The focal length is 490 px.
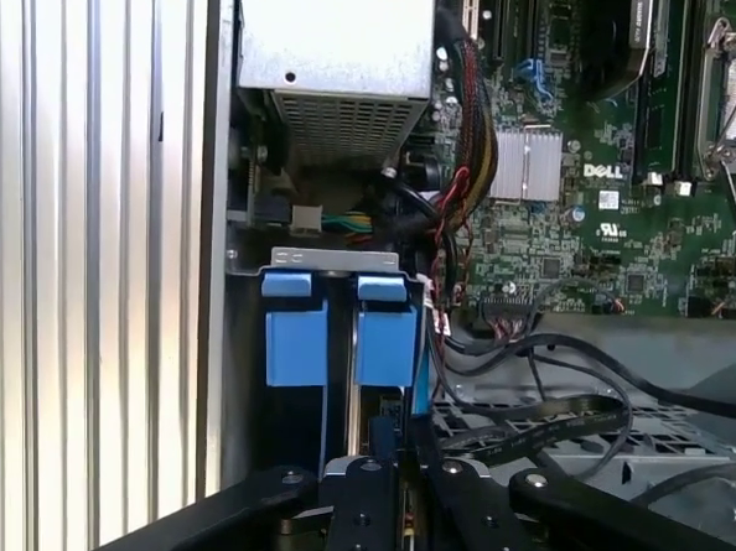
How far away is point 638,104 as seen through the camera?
1.035 feet

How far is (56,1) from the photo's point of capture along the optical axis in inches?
11.81

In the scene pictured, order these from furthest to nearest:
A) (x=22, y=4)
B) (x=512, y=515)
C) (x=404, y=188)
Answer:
(x=22, y=4), (x=404, y=188), (x=512, y=515)

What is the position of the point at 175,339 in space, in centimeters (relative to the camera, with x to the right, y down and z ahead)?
(-12.4, 4.1, 31.1)

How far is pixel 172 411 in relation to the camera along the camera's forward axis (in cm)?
31.2

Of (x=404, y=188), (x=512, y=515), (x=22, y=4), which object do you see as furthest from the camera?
(x=22, y=4)

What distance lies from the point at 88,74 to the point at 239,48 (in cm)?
20.6

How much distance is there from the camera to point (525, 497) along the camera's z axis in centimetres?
9.4

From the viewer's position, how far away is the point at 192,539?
8.0 cm

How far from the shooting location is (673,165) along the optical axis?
0.287 meters

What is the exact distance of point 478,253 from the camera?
0.312 meters

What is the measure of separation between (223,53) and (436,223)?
0.431 ft

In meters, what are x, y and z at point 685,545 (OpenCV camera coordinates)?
(0.050, 0.043, 0.077)

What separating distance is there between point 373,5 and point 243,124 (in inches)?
2.26

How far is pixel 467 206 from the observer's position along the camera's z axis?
0.252 meters

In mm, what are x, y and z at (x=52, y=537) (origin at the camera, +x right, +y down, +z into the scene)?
(-203, 169, 305)

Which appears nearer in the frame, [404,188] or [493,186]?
[404,188]

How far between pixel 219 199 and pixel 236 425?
9.1cm

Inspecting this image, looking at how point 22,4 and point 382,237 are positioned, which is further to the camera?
point 22,4

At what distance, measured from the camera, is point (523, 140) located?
1.001 ft

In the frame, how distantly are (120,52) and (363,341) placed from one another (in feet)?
0.855

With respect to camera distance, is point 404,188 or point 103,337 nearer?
point 404,188

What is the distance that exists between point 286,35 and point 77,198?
8.49 inches
